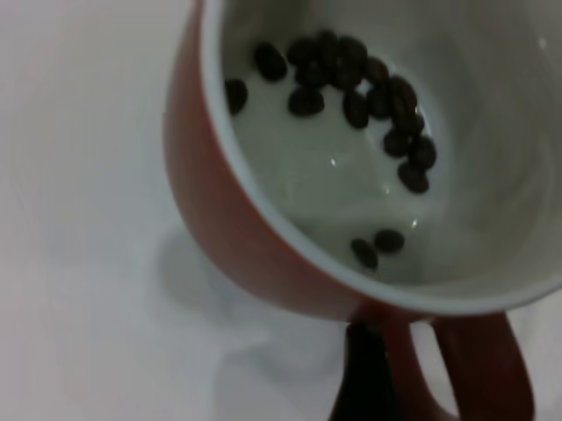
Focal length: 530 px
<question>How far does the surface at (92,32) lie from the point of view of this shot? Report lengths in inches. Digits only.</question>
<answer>6.5</answer>
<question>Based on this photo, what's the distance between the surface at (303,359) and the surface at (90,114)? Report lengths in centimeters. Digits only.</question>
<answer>10.2</answer>
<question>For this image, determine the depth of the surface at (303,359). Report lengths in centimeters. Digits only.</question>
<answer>17.4</answer>
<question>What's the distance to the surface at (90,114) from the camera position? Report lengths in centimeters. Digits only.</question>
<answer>16.3</answer>
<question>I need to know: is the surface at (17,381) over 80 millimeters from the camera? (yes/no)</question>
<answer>yes</answer>
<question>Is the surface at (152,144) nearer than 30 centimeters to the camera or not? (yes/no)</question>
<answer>yes</answer>
